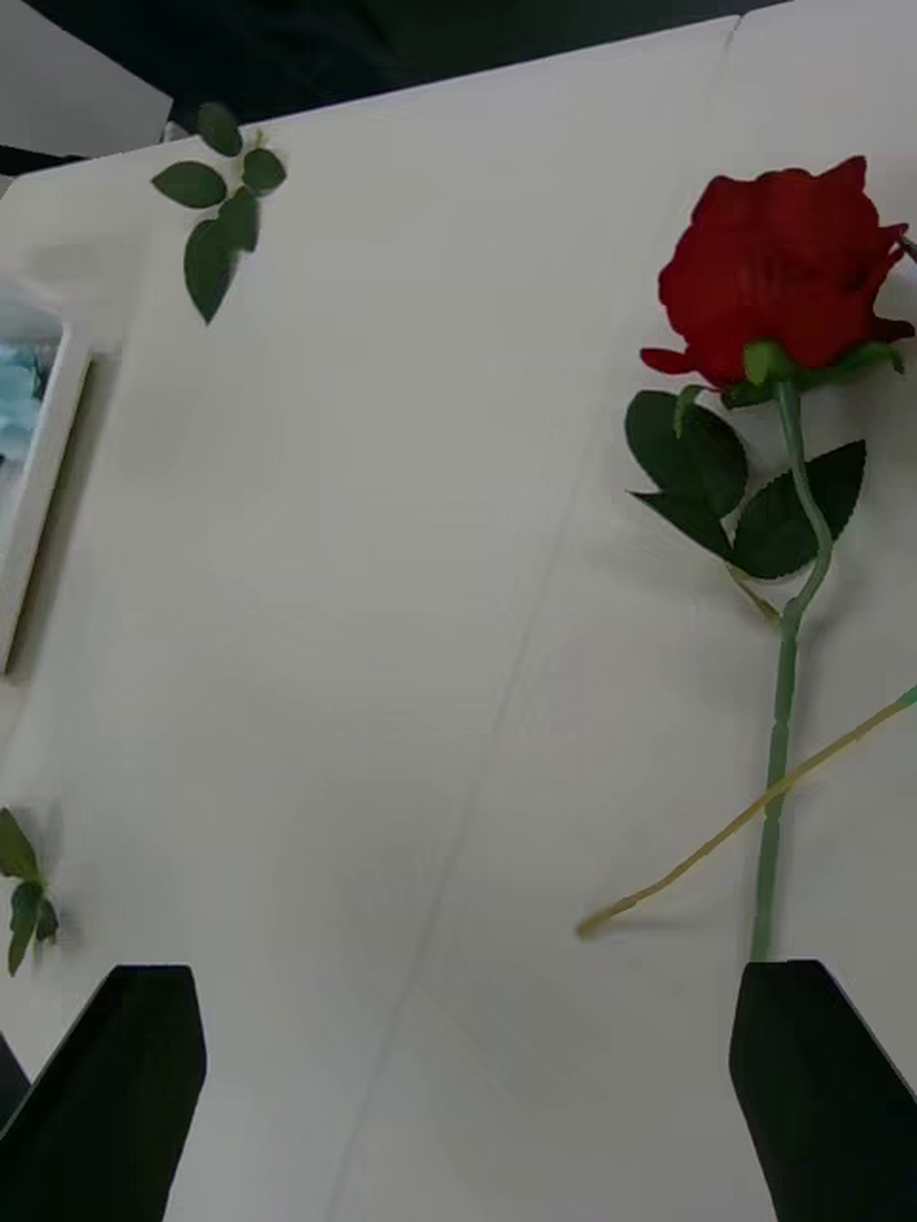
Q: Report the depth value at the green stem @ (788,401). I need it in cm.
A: 25.7
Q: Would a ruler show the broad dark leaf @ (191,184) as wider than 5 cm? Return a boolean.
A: False
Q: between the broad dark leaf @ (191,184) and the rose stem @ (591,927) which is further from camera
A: broad dark leaf
